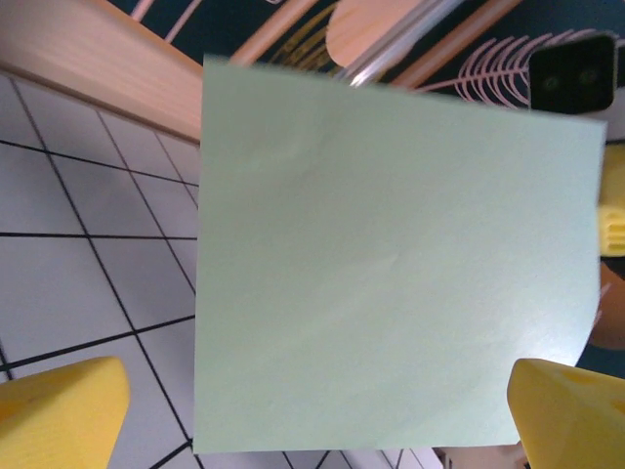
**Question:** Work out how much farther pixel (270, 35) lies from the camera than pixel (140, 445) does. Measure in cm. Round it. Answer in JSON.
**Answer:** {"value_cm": 35}

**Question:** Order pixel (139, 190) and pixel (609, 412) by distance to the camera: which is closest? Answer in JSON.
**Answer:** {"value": "pixel (609, 412)"}

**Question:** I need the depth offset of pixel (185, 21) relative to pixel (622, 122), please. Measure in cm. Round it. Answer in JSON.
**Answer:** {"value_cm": 29}

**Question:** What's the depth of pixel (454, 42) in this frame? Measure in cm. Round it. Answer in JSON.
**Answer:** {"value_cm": 77}

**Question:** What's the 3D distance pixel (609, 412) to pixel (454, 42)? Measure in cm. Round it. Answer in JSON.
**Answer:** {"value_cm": 85}

